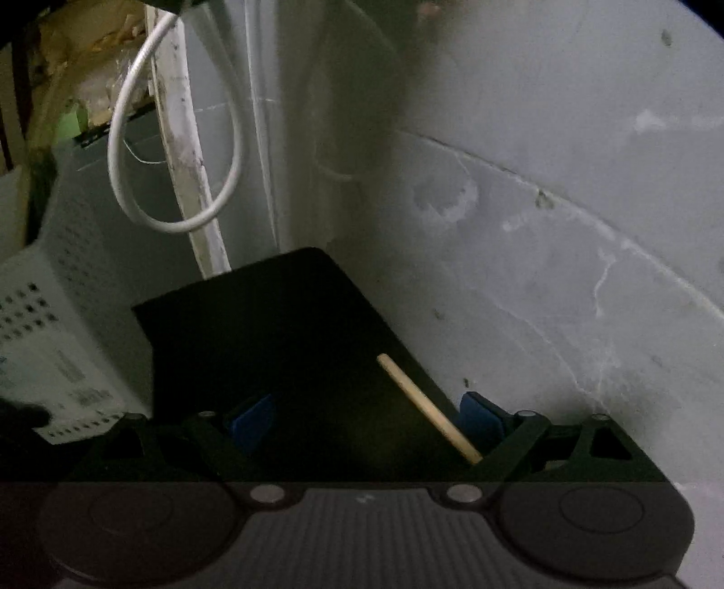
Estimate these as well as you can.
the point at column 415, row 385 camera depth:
21.2 cm
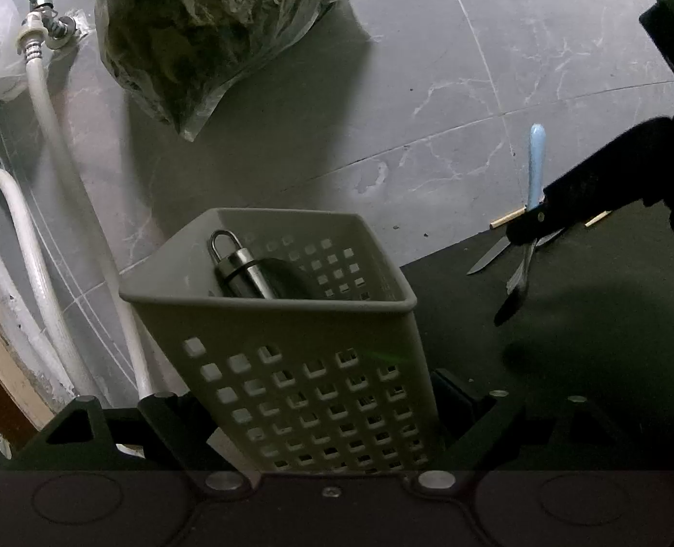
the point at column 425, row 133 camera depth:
40.3 cm
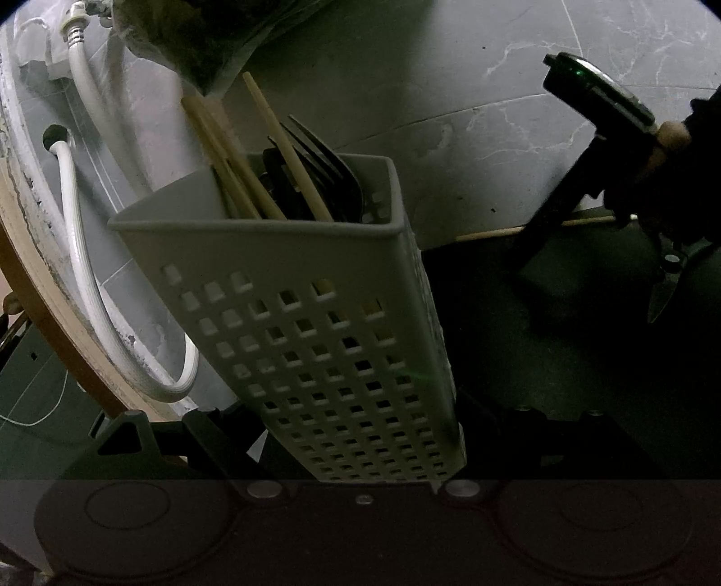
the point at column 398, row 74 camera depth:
53.5 cm
